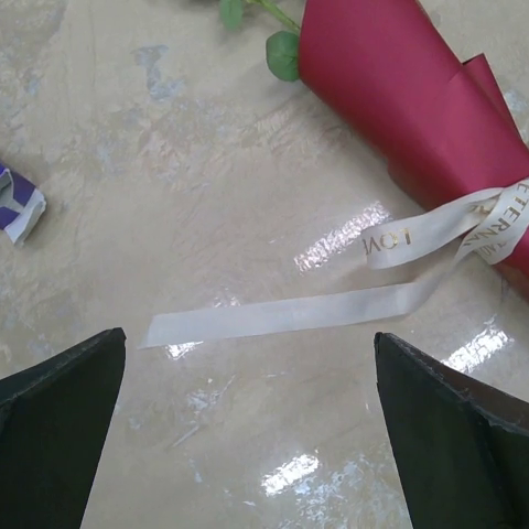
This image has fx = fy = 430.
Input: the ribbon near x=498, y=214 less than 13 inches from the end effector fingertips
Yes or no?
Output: yes
